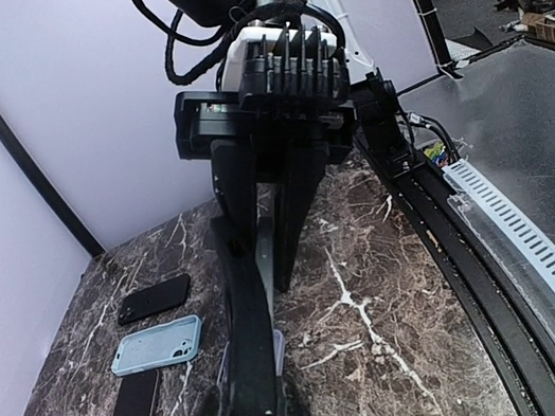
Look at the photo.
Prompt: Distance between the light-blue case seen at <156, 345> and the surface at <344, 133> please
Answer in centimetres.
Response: 42.6 centimetres

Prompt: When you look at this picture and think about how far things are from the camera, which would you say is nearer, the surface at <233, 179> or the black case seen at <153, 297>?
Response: the surface at <233, 179>

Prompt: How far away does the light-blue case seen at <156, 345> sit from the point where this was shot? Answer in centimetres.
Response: 48.1 centimetres

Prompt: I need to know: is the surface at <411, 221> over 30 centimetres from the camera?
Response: yes

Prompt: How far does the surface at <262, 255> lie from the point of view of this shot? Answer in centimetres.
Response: 17.8 centimetres

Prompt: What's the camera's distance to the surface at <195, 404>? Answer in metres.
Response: 0.374 metres

